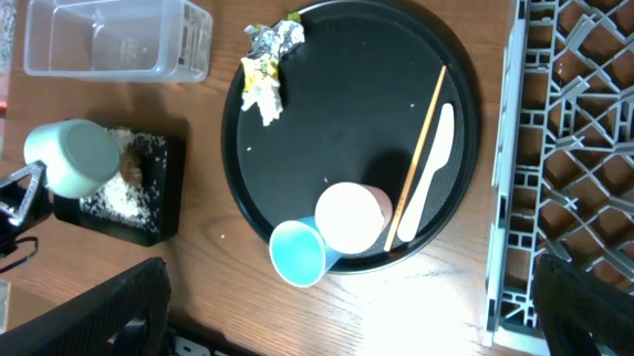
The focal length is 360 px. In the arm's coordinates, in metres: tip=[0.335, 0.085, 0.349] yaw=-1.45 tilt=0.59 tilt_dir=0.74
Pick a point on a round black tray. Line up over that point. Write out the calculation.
Round black tray: at (357, 74)
Spot straight below the gripper: (460, 197)
Error right in the picture ≈ -0.130 m
Error up in the picture ≈ 0.158 m
Picture right, in the arm's axes = (cos(yaw), sin(yaw)) = (cos(-1.45), sin(-1.45)) = (0.121, -0.993)
Picture up, in the arm's axes = (-sin(yaw), cos(yaw)) = (0.993, 0.121)
Move = error right · picture right + error up · picture up = -0.130 · (0.121, -0.993) + 0.158 · (0.993, 0.121) = (0.141, 0.148) m
Target = tip + move = (0.335, 0.085) + (0.141, 0.148) = (0.476, 0.233) m
Length of the move = √(0.141² + 0.148²) = 0.204 m
Lined up already (within 0.02 m)? 0.204 ≥ 0.02, so no
